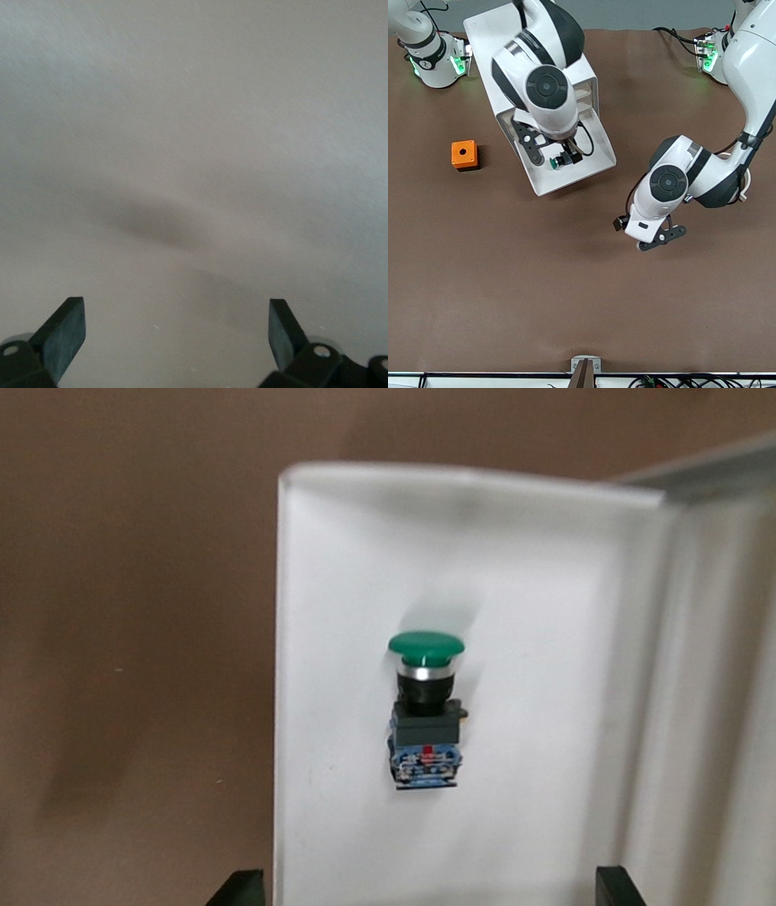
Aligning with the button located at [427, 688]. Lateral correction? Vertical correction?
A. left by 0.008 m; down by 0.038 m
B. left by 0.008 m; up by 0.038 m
B
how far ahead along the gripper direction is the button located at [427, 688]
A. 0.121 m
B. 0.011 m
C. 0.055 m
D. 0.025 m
A
